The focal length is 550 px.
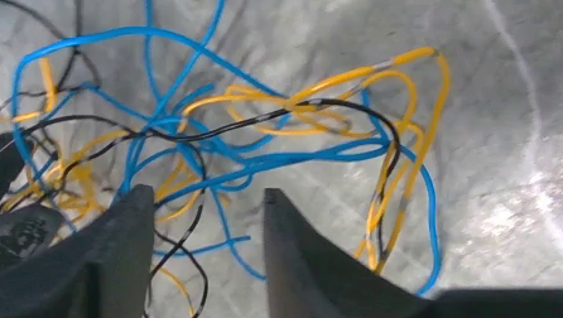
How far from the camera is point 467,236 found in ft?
0.565

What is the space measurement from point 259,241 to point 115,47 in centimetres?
9.5

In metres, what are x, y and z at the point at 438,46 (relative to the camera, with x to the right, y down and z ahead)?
(0.041, -0.030, 0.147)

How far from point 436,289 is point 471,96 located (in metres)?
0.071

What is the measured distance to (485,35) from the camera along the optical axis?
0.461ft

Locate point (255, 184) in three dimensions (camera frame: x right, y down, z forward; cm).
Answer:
(-1.0, 0.9, 20.6)

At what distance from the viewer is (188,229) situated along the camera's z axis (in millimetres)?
239

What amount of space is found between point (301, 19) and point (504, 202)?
7.8 centimetres

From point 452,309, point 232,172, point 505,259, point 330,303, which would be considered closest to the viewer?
point 452,309

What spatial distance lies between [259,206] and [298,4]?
8.2 cm

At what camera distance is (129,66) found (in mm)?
208

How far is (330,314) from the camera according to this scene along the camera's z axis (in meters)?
0.062

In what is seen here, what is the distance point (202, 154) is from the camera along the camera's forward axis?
0.210 metres

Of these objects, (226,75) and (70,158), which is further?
(70,158)

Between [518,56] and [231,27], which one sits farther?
[231,27]

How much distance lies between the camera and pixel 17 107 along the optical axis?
0.850 feet

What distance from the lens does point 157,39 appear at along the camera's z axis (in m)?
0.194

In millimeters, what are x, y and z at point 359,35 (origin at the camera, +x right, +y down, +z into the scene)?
(22, -35, 157)

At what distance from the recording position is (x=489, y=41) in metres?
0.141

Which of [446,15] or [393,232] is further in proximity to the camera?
[393,232]

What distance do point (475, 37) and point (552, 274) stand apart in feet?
0.239

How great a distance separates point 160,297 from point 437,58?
7.54 inches

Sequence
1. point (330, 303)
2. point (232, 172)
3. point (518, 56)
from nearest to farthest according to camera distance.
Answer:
point (330, 303), point (518, 56), point (232, 172)
